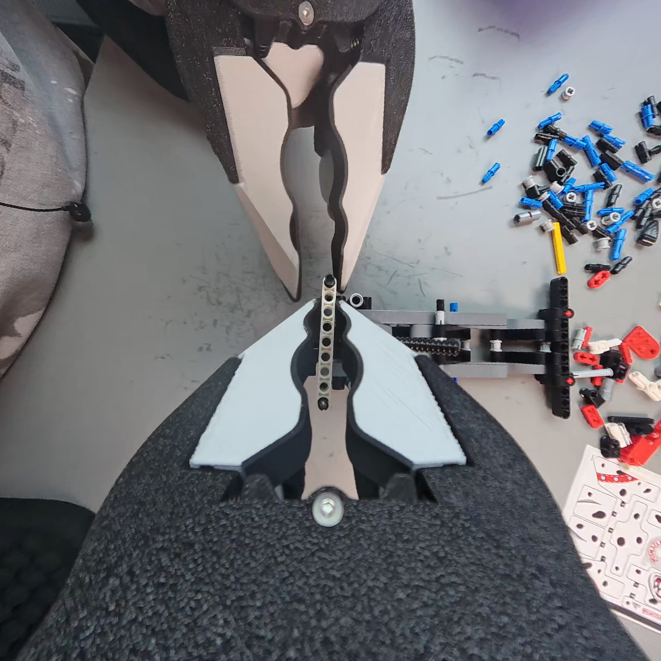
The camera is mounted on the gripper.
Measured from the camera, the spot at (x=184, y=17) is 93 millimeters away.
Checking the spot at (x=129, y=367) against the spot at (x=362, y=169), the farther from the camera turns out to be the spot at (x=129, y=367).
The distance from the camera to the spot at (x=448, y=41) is 223 millimeters.
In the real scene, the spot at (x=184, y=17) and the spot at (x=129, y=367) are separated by 210 millimeters, point to point.
